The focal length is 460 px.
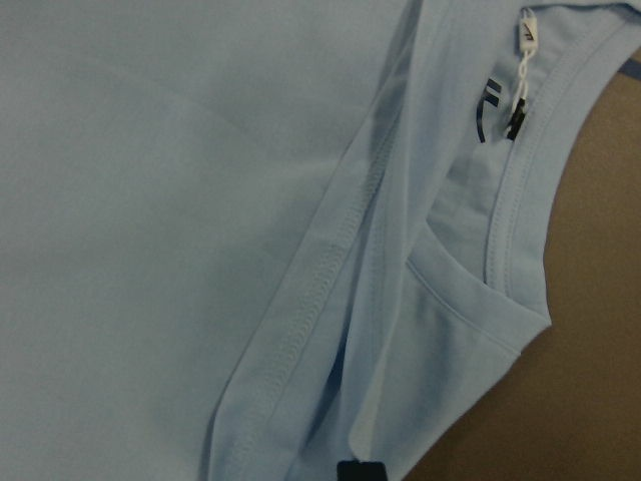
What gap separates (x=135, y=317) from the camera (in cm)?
19.4

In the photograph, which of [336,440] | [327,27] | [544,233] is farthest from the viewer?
[327,27]

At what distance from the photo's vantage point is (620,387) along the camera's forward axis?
0.605 ft

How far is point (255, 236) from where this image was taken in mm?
202

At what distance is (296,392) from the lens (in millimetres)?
184

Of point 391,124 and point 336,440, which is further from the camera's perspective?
point 391,124

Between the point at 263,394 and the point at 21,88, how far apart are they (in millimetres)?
187

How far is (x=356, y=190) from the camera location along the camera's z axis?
0.206 meters

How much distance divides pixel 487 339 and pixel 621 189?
9.3cm

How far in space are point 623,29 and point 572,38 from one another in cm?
2.6

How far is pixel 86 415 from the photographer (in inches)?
7.26

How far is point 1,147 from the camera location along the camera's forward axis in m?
0.215

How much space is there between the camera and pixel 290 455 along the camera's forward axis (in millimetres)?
178

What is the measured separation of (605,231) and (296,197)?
0.444 ft

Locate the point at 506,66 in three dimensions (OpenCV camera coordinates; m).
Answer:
(0.089, -0.083, 0.222)

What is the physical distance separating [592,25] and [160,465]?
277 mm

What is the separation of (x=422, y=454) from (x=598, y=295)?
3.89 inches

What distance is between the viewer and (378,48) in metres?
0.225

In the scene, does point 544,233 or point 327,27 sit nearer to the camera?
point 544,233

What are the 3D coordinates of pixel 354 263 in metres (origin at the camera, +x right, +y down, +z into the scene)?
(0.014, 0.010, 0.197)

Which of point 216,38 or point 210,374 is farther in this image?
point 216,38

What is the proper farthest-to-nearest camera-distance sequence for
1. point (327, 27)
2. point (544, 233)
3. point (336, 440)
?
point (327, 27), point (544, 233), point (336, 440)

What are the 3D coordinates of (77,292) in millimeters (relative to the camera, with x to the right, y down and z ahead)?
(-104, 23, 197)
